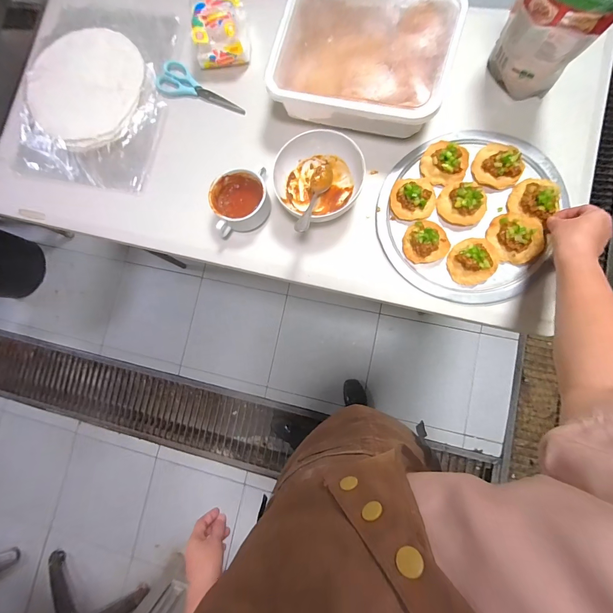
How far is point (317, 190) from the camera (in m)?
0.510
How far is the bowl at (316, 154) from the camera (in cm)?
53.6
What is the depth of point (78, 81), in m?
0.627
